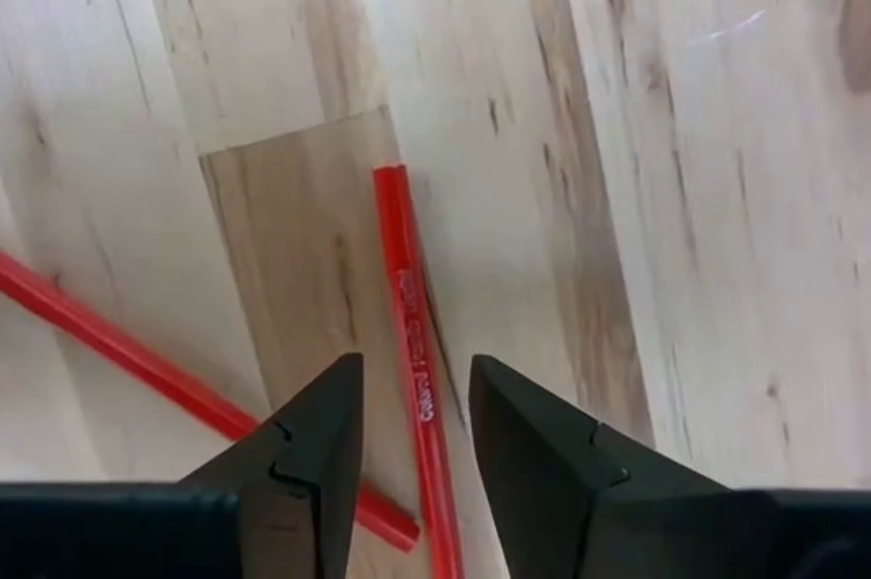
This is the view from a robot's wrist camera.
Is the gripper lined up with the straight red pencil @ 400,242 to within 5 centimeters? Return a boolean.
true

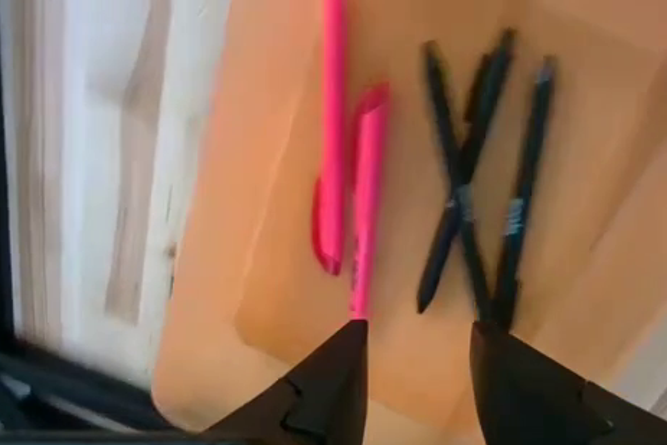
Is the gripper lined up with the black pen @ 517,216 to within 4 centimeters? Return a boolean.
false

